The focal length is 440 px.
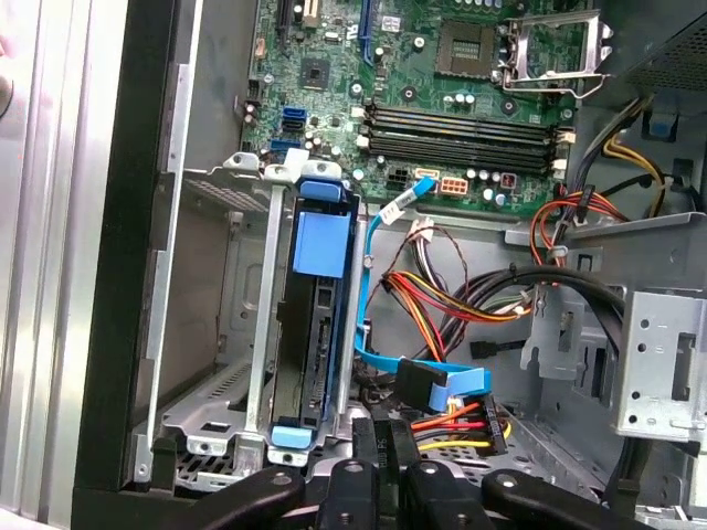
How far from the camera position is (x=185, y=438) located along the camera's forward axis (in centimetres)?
18.7

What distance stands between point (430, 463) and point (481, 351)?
0.240m

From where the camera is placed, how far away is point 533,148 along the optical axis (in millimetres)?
323

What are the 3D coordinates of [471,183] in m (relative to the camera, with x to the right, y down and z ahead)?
(0.088, -0.065, 0.327)

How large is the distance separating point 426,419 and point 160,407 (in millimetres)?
137

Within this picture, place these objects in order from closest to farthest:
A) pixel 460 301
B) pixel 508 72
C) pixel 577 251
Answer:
pixel 460 301 < pixel 577 251 < pixel 508 72

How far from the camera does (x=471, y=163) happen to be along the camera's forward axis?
1.057 ft

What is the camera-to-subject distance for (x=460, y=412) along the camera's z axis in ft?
0.557

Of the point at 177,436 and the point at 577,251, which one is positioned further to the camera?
the point at 577,251

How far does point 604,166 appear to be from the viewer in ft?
1.106

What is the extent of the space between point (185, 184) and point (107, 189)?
64mm

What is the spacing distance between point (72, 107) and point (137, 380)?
0.282m

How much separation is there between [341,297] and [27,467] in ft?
1.108

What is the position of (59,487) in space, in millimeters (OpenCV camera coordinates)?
(-240, 177, 352)

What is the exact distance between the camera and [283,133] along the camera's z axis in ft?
1.076

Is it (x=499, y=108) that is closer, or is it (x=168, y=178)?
(x=168, y=178)

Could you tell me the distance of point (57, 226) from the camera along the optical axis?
34.8 centimetres

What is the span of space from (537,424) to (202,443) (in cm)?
24.2

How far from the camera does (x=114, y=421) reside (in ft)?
0.565

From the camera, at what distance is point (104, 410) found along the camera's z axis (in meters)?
0.172

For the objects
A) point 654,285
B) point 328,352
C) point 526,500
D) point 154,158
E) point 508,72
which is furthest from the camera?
point 508,72

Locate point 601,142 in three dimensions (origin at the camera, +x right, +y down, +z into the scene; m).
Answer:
(0.179, -0.093, 0.313)
